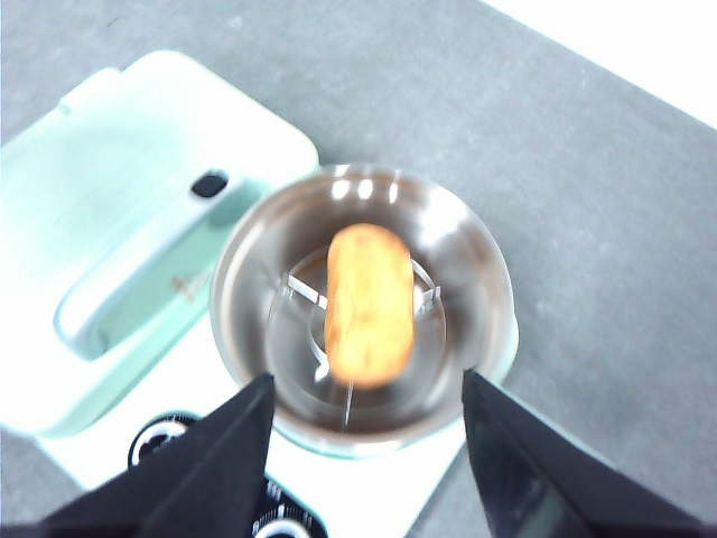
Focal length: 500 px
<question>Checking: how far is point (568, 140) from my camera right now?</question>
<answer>494 mm</answer>
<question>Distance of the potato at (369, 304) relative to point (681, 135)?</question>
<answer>429 mm</answer>
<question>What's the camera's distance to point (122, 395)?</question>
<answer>311 mm</answer>
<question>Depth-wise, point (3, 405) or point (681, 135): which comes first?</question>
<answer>Point (3, 405)</answer>
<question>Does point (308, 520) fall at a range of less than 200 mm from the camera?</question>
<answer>No</answer>
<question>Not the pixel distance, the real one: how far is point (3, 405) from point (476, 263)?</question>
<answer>268 mm</answer>
